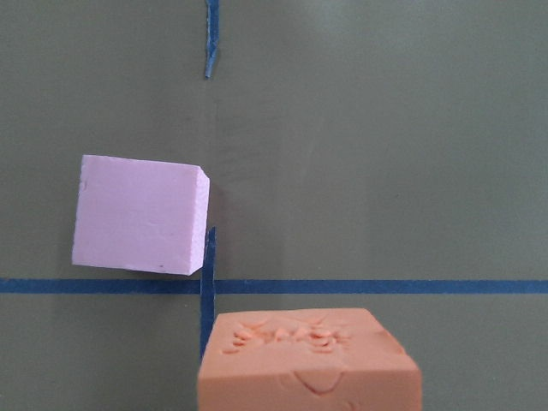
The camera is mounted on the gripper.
The pink block located at (141, 215) appears at a camera distance of 218 millimetres.
The orange block located at (307, 360) has a depth from the camera of 122 millimetres.
The surface at (359, 136) appears at a camera distance of 289 millimetres.
The range from the camera to the surface at (448, 113) is 294 millimetres.
The orange block located at (307, 360) lies at a distance from the pink block located at (141, 215) of about 134 millimetres.
For the surface at (194, 262) versus the surface at (117, 15), closer to the camera is the surface at (194, 262).
From the viewpoint of this photo, the surface at (384, 300) is 283 millimetres away.
